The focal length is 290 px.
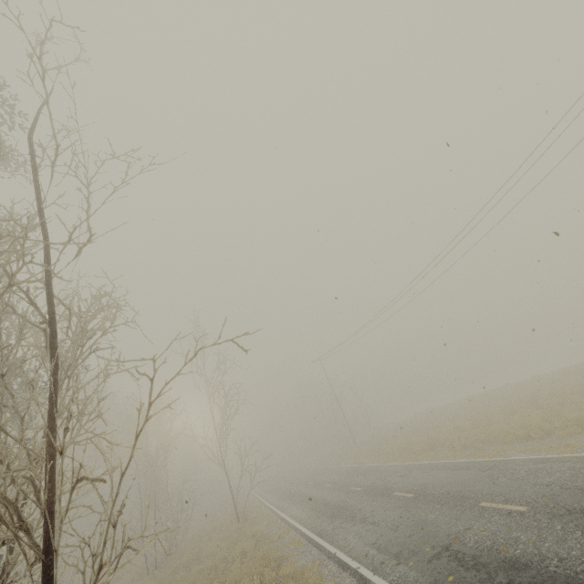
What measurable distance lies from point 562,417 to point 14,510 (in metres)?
18.5

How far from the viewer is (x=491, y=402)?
24.3m

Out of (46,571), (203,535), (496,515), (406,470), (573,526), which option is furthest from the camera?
(203,535)

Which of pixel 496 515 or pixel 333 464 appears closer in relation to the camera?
pixel 496 515

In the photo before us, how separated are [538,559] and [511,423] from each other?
14.0m

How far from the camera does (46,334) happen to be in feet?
13.9

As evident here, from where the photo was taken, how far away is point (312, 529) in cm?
1279

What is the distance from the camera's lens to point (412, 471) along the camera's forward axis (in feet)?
48.5

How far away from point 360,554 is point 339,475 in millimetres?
14522

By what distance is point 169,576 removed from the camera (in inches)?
597

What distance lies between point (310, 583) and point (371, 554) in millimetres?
2092

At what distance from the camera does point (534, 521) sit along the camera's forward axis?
648cm

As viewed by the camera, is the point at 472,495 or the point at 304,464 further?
the point at 304,464

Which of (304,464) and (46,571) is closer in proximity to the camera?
(46,571)

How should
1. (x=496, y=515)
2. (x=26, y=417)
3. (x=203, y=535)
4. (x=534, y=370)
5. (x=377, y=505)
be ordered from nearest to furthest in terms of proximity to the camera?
(x=496, y=515)
(x=26, y=417)
(x=377, y=505)
(x=203, y=535)
(x=534, y=370)

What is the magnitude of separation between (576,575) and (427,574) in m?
2.86

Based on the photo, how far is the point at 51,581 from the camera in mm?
2781

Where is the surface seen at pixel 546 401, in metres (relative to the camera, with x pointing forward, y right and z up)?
(16.83, 14.65, -6.28)

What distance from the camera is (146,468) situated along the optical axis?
20234 mm

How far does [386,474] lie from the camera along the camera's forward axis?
1623cm
